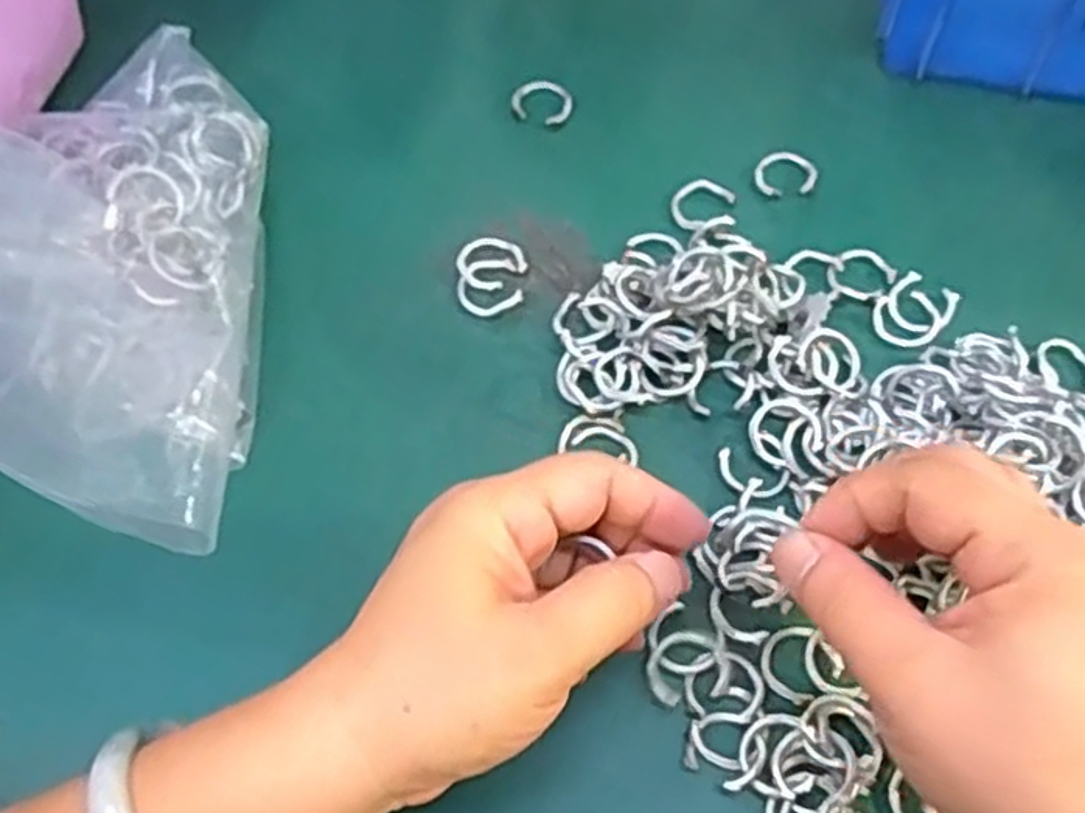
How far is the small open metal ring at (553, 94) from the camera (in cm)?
43.0
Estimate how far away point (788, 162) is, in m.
0.414
